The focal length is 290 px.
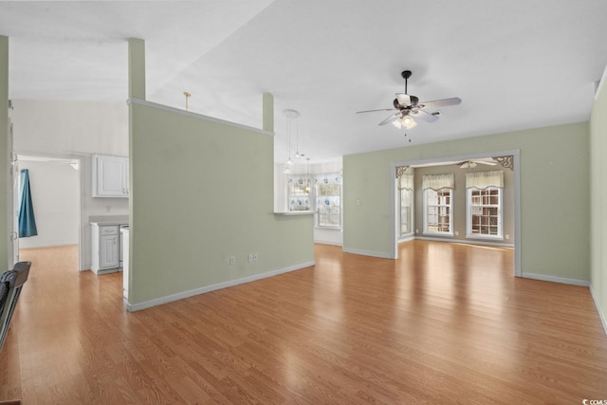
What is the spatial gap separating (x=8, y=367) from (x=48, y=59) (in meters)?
3.26

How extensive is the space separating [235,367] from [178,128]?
9.16 feet

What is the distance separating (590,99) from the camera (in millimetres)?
3617

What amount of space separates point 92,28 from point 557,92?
17.2 ft

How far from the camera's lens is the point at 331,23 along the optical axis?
2.65m

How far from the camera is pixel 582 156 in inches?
172

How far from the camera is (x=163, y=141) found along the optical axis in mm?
3447

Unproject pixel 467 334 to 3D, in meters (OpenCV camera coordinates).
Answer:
(1.53, 1.23, 2.68)

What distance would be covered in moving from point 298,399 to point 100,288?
3.65m

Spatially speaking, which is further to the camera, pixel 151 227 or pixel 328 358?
pixel 151 227

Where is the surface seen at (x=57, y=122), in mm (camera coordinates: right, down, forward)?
(-4309, -1395, 5039)

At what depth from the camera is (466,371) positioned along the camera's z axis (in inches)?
82.1

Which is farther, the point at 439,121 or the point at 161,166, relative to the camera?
the point at 439,121

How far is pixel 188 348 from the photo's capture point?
2414mm

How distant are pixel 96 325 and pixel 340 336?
240cm

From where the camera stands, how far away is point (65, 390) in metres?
1.88

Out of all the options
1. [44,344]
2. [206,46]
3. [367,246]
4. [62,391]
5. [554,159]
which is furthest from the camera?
[367,246]

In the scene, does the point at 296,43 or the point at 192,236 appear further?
the point at 192,236

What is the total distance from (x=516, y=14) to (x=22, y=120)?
681cm

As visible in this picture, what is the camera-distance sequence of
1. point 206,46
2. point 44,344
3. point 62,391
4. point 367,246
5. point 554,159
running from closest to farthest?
point 62,391 < point 44,344 < point 206,46 < point 554,159 < point 367,246

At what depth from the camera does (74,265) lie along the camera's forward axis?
558 centimetres

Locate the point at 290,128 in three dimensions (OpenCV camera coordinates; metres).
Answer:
(-0.26, -1.52, 5.93)

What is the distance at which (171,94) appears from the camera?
4.80 metres
